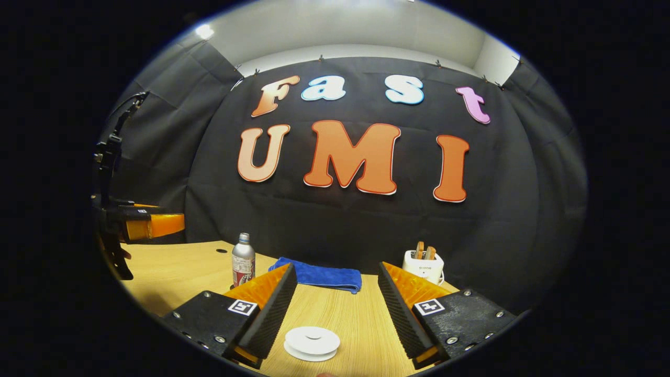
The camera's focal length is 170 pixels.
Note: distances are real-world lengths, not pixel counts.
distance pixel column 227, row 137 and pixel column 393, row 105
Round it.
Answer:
0.91 m.
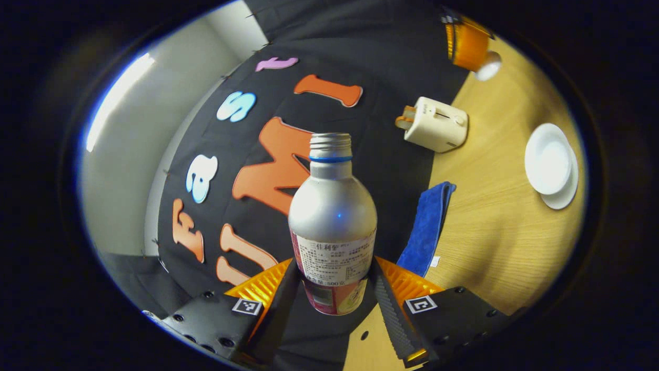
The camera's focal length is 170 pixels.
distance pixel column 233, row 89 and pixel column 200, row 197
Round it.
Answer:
0.66 m.
